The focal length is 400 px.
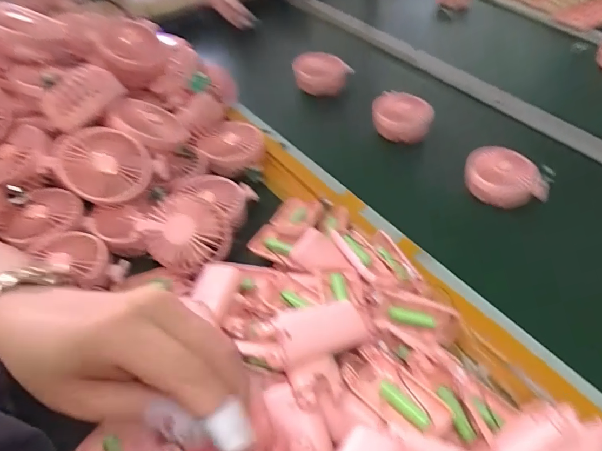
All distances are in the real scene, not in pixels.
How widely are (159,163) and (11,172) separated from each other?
0.546ft

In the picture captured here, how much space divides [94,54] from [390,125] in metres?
0.443

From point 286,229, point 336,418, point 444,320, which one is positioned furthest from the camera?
point 286,229

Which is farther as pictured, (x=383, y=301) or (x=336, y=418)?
(x=383, y=301)

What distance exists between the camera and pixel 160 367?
7.16 inches

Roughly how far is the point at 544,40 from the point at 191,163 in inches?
35.66

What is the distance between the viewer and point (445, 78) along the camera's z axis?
0.778 meters

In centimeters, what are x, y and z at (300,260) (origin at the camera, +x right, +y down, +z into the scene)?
(0.2, 4.2, 45.8)

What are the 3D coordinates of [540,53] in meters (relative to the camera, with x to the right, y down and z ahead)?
(0.615, -0.438, 0.971)

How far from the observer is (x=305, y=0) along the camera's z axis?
1059 millimetres

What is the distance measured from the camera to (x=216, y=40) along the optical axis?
1.084 m

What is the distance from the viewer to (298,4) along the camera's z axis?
1068 millimetres

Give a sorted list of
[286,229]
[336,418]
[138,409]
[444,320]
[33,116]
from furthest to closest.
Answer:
[33,116]
[286,229]
[444,320]
[336,418]
[138,409]

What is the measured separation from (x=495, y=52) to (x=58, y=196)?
105.2 centimetres

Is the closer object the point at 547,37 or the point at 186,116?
the point at 186,116

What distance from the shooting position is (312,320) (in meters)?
0.358

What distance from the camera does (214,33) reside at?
41.94 inches

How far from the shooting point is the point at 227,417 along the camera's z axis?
0.585 ft

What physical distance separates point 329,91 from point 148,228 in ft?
1.454

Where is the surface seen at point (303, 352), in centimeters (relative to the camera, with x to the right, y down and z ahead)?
(0.4, 11.0, 33.4)

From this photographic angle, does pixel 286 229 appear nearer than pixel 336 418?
No

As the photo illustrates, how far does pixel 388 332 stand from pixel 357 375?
5.2 centimetres

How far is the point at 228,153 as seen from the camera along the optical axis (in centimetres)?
59.7
